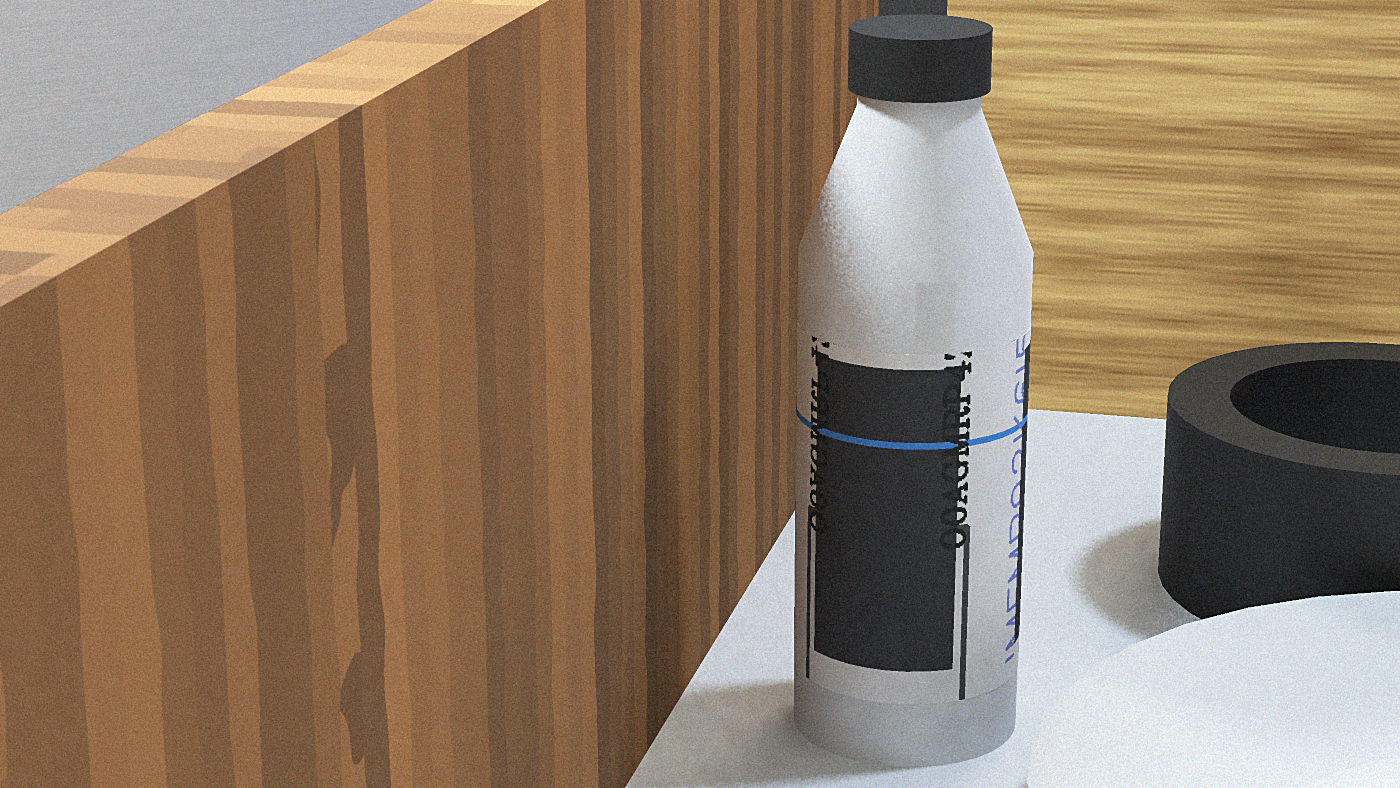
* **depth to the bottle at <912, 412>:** 0.555 metres
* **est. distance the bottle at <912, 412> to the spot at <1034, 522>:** 0.177 metres
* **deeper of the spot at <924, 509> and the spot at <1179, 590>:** the spot at <1179, 590>
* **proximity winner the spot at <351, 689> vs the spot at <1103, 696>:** the spot at <351, 689>
